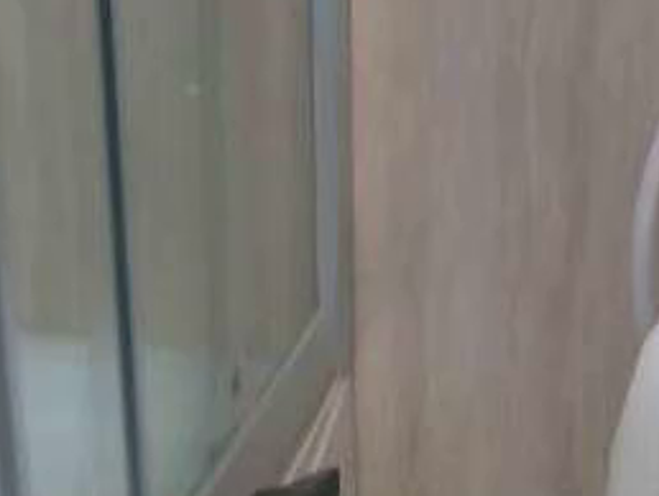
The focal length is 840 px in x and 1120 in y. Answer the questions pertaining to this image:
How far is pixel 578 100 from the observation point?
2.555ft

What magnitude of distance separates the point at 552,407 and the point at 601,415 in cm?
5.0

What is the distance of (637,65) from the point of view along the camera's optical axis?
761 mm

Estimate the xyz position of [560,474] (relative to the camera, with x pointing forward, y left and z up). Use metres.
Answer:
(0.843, -0.239, -0.177)

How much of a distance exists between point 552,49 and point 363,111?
189mm

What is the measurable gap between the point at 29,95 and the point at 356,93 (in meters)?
0.440

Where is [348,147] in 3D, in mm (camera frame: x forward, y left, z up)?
(833, -22, 75)

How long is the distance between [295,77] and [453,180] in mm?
166

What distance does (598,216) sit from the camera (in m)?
0.797

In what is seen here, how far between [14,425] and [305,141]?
432 millimetres

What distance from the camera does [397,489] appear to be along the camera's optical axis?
0.871 m

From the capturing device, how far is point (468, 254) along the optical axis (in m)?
0.814

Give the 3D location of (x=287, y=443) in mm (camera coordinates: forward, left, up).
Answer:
(803, 35, -135)

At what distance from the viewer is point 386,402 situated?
33.70 inches

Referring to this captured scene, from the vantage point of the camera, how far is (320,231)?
84.1 cm

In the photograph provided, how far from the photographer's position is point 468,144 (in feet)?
2.647

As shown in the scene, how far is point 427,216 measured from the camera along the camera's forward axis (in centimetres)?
81.9
